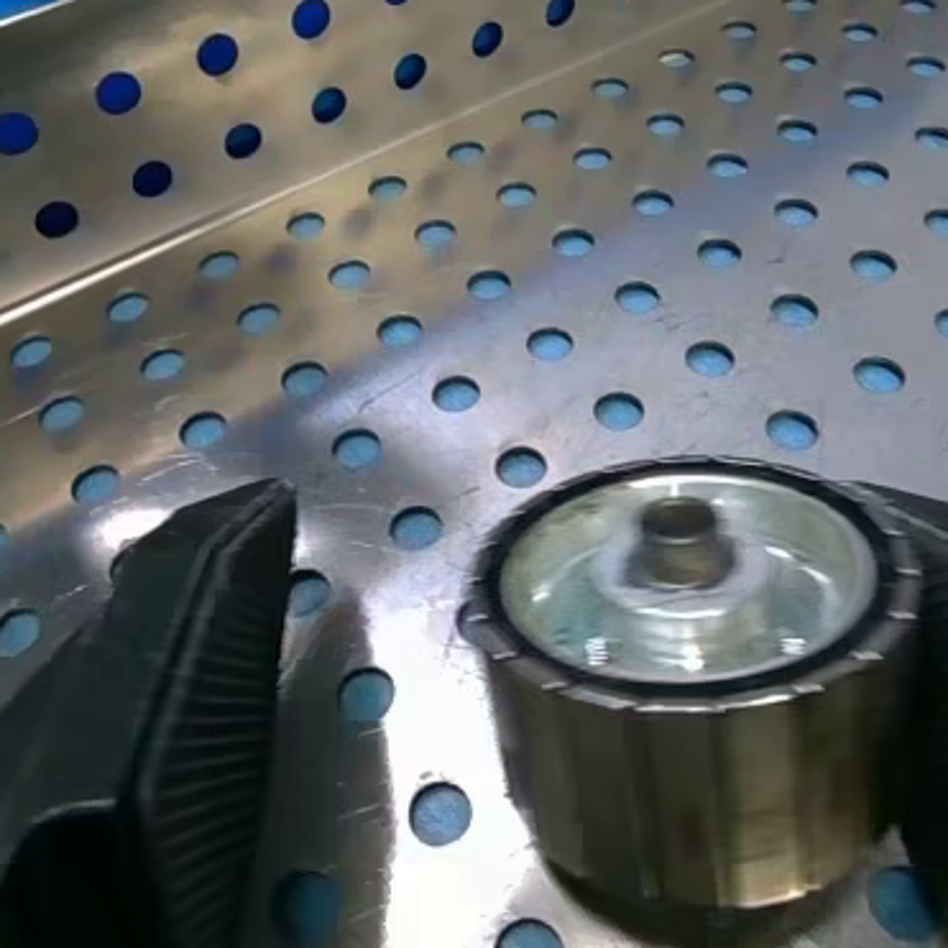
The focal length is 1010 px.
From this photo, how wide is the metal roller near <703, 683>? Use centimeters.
3.2 cm

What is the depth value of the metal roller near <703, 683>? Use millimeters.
72 mm

